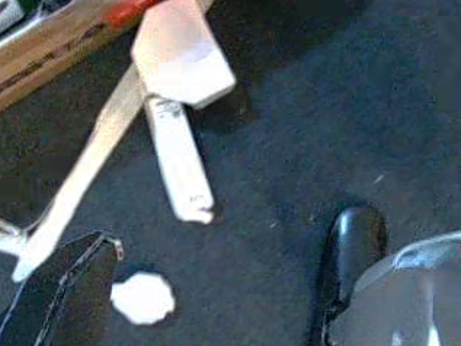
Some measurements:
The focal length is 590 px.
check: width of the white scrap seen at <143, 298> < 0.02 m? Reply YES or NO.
NO
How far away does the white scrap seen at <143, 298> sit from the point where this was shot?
approximately 633 mm
